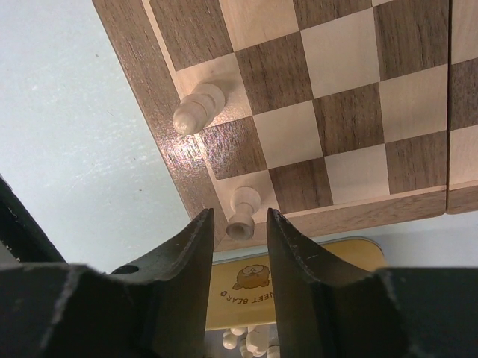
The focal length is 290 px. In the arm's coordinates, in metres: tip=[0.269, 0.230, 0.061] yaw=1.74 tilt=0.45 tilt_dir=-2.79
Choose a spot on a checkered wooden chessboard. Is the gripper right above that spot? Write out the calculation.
Checkered wooden chessboard: at (331, 124)
Where the gripper would land: (239, 213)
Gap right in the image ≈ 0.045 m
Gap up in the image ≈ 0.042 m
Image right, in the arm's axes = (cos(yaw), sin(yaw)) = (cos(1.74), sin(1.74)) = (-0.168, 0.986)
Image up, in the arm's axes = (-sin(yaw), cos(yaw)) = (-0.986, -0.168)
Move = gap right × image right + gap up × image up = 0.045 × (-0.168, 0.986) + 0.042 × (-0.986, -0.168) = (-0.049, 0.037) m
New position = tip + move = (0.269, 0.230) + (-0.049, 0.037) = (0.220, 0.267) m
Distance to move = √((-0.049)² + 0.037²) = 0.061 m
Lined up (within 0.02 m)? 0.061 ≥ 0.02, so no
